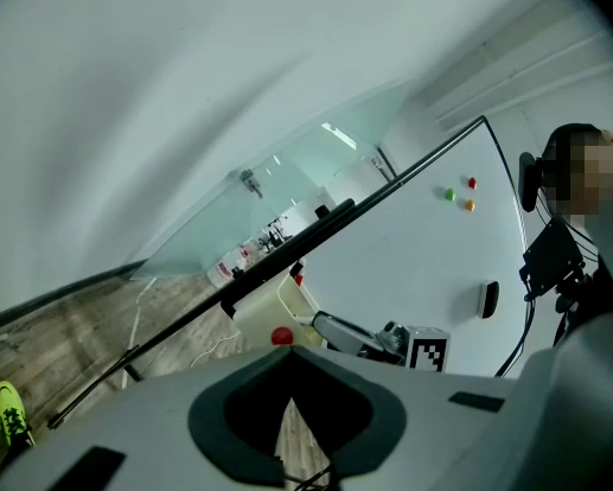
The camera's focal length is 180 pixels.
Question: Checking: how far is the red knob located at (281,336) from my camera right now, in cm? Round it. Spell it out.
Answer: Twenty-two centimetres

Question: Of the spot at pixel (155,217) and the spot at pixel (412,182), which has the smaller depth?
Answer: The spot at pixel (412,182)

Question: What's the range from the camera to the spot at pixel (317,279), in cm? Round it. Spell it out.
Answer: Thirty-four centimetres

Question: How far back from the lens is the spot at pixel (398,355), in cm? Round it. Spell it out.
Answer: Nineteen centimetres

Question: Kindly provide the distance between the spot at pixel (178,183) and the red knob located at (281,336). (Unit: cm) Round it. Spell it out.
Answer: Seventy-one centimetres

Question: distance from camera to the spot at pixel (318,116), in cm? Round it. Spell it out.
Answer: Eighty-eight centimetres

Question: What's the range from the camera to the spot at pixel (165,255), in cm? Round it. Spell it out.
Answer: Ninety-six centimetres

